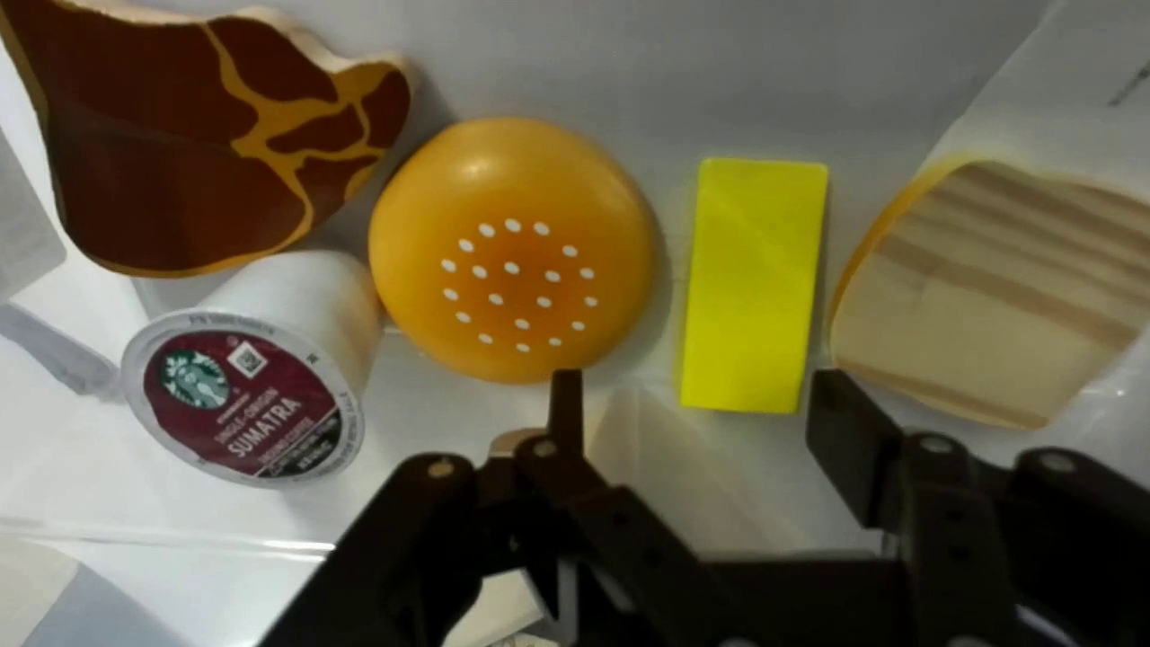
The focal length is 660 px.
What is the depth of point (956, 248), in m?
0.15
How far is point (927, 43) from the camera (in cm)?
13.8
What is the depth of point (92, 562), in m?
0.27
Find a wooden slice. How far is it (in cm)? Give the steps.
Location: (221, 131)
Edges: (44, 134), (384, 152)
Size in pixels = sqrt((384 - 44)^2 + (152 - 134)^2) = 340 px
Real size ≈ 7.5 cm
Depth = focal length * real size / size in pixels = 660 * 7.5 / 340 = 14.6 cm
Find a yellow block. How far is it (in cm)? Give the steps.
Location: (760, 196)
Edges: (741, 410), (765, 161)
Size in pixels = sqrt((765 - 741)^2 + (410 - 161)^2) = 250 px
Real size ≈ 6.2 cm
Depth = focal length * real size / size in pixels = 660 * 6.2 / 250 = 16.4 cm
